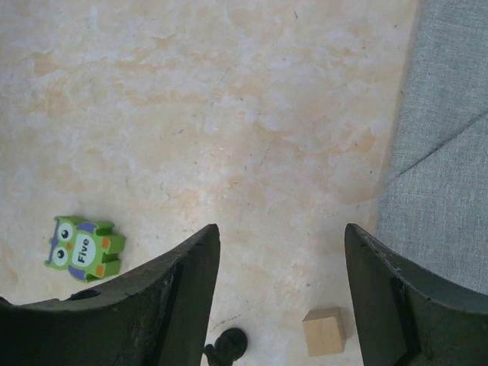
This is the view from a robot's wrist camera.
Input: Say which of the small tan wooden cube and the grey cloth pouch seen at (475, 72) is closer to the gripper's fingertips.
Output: The small tan wooden cube
